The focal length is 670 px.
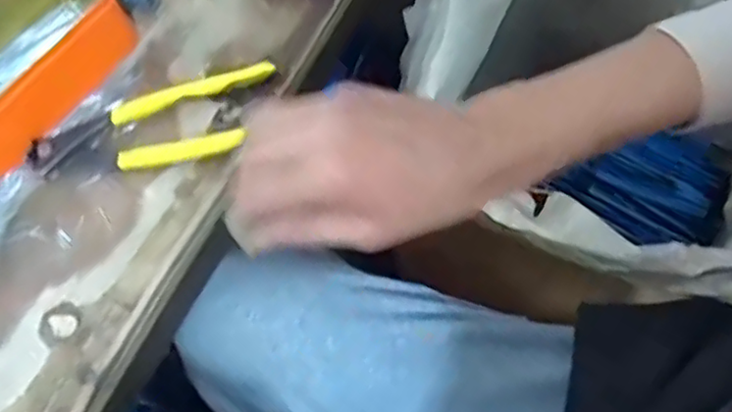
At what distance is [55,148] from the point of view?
16.94 inches

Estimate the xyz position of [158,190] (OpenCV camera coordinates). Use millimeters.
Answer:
(-131, -10, 422)

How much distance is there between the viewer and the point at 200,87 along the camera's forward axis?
0.436 metres

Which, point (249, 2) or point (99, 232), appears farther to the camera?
point (249, 2)

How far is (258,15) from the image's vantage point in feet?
1.543

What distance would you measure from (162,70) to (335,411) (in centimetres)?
26.0

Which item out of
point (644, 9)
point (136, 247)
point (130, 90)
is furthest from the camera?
point (644, 9)

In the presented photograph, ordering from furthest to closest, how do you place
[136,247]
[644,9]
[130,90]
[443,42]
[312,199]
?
[644,9], [443,42], [130,90], [136,247], [312,199]

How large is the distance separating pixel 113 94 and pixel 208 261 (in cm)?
13.5

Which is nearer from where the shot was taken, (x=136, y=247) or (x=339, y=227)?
(x=339, y=227)

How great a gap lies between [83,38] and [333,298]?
24.0cm

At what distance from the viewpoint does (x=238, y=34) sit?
46.5cm

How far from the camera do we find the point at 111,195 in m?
0.426

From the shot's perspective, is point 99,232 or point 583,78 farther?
point 99,232

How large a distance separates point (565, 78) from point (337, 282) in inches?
7.89

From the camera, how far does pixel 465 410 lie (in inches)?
16.94

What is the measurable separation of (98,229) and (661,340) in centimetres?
38.2

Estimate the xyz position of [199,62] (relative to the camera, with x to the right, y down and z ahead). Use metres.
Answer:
(-0.115, -0.099, 0.461)

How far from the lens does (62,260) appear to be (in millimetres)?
413

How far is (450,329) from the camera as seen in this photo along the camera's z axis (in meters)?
0.445

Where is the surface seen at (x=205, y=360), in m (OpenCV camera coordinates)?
(-0.107, 0.103, 0.448)

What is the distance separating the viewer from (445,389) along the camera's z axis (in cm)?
43.0

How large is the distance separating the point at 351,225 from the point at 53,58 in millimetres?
255
